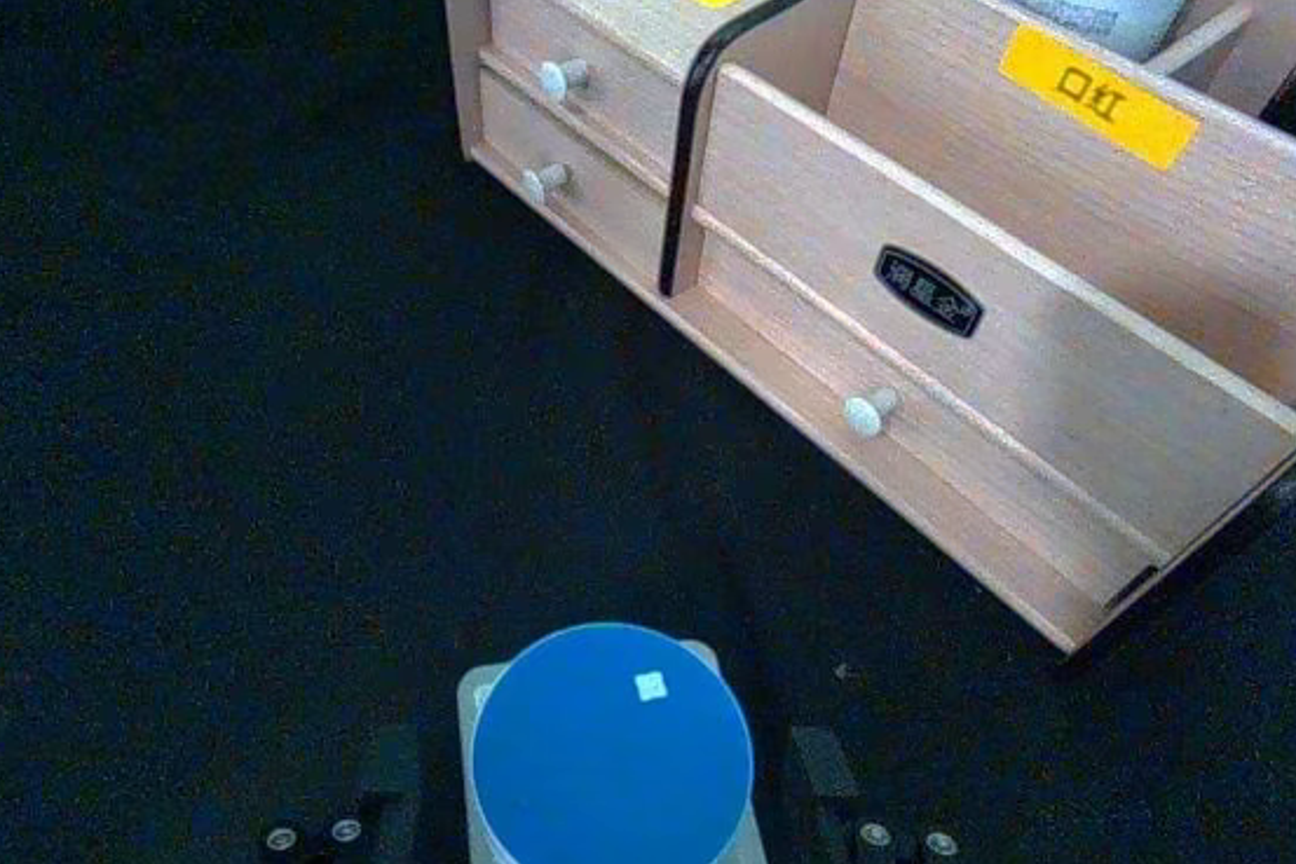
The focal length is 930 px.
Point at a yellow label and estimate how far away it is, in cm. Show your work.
Position in the image: (1095, 92)
Opposite edges: (1006, 43), (1187, 151)
Apparent size = √((1187 - 1006)² + (151 - 43)²) = 211 px
Actual size ≈ 5.1 cm
Distance = focal length × actual size / apparent size = 930 × 5.1 / 211 = 22.5 cm
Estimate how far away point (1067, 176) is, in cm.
24.2
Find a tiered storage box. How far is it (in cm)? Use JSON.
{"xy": [943, 228], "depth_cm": 21.2}
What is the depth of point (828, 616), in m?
0.251
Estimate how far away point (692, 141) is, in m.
0.258
